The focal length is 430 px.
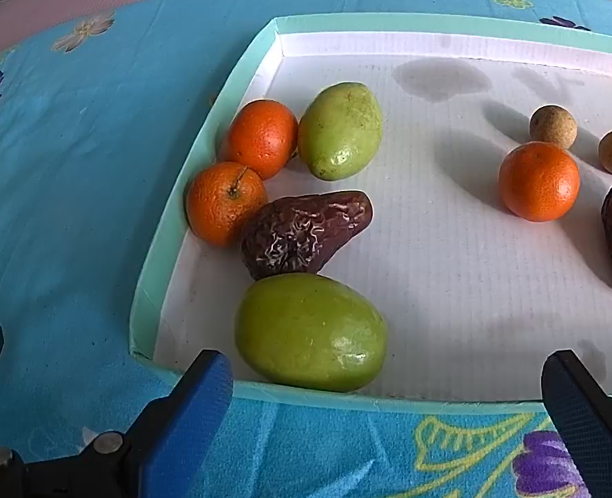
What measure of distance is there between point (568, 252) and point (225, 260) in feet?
0.501

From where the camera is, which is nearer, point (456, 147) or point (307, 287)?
point (307, 287)

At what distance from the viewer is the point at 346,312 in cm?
12.9

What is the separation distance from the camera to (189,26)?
1.111 feet

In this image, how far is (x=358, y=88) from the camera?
184 millimetres

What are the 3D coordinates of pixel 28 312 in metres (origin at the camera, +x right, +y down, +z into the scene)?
(-0.152, 0.034, 0.191)

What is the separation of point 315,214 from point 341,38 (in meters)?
0.162

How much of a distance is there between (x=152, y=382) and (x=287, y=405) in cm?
5.8

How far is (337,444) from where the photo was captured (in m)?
0.137

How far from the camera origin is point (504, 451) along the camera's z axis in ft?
0.403

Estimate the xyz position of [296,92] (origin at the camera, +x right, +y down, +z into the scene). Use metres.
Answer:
(-0.008, -0.095, 0.247)

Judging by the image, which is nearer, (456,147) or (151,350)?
(151,350)

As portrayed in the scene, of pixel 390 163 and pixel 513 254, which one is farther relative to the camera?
pixel 390 163

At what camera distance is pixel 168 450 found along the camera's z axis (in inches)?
2.90

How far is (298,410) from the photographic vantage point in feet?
0.481

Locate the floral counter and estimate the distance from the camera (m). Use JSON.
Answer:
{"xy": [63, 151], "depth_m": 0.268}

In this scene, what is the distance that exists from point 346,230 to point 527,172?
7.8 cm

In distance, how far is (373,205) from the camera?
19.0cm
